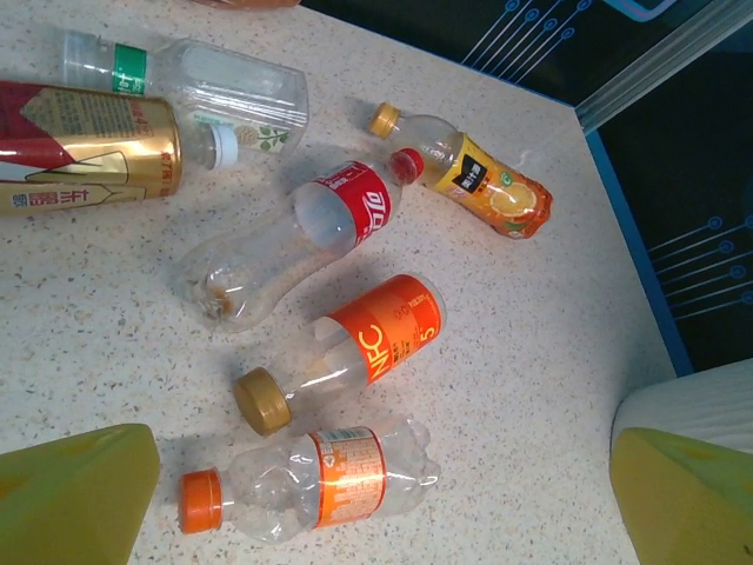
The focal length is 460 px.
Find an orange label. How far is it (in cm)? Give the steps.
Position in the image: (393, 320)
Opposite edges: (372, 289), (409, 354)
Size in the image = √((409 - 372)² + (354 - 289)²) = 75 px
Physical size ≈ 5.4 cm
Distance = focal length · physical size / size in the image = 460 · 5.4 / 75 = 33.1 cm
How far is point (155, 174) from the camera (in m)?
0.280
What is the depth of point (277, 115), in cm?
33.8
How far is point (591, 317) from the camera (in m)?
0.545
